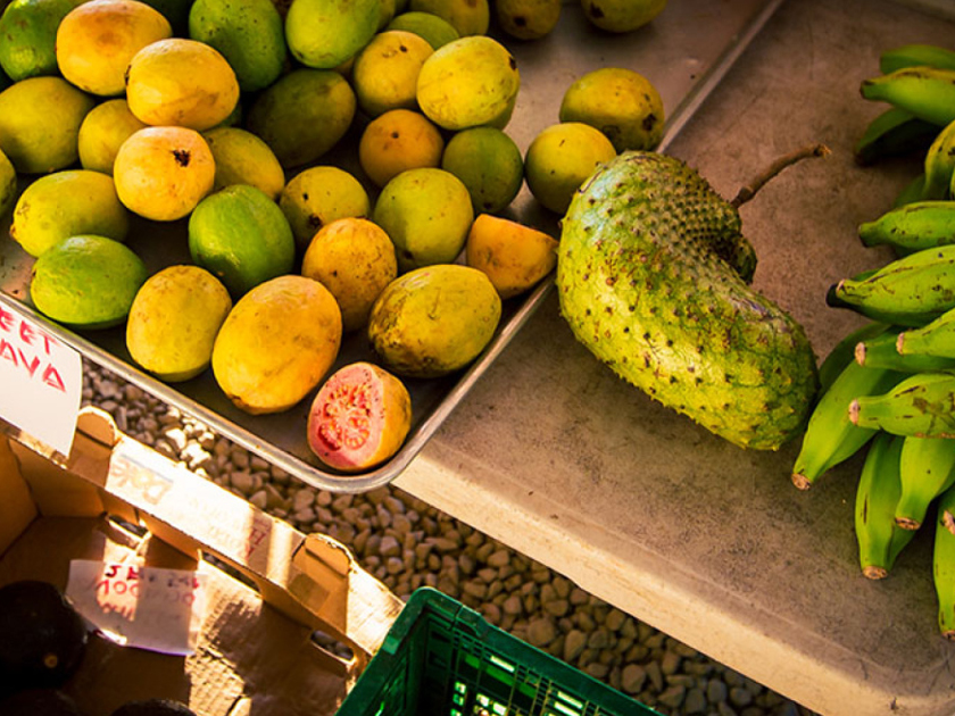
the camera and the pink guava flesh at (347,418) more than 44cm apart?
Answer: Yes
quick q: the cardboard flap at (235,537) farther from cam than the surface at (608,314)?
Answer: Yes
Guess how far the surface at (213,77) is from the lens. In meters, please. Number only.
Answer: 0.916
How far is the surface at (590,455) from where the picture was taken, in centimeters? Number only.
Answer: 90.3
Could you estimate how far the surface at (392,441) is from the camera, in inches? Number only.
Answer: 32.4
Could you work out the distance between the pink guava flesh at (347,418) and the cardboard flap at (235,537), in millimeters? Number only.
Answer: 231
